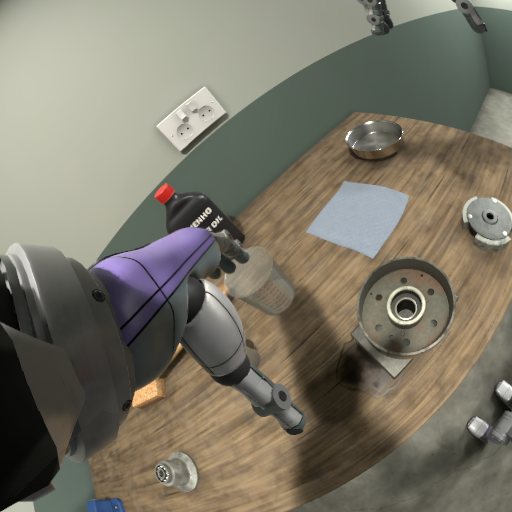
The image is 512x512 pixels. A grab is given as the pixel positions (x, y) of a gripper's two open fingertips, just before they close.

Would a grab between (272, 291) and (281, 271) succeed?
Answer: No

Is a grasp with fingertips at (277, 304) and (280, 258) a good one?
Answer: Yes

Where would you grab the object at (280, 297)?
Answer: [[269, 299], [284, 263]]

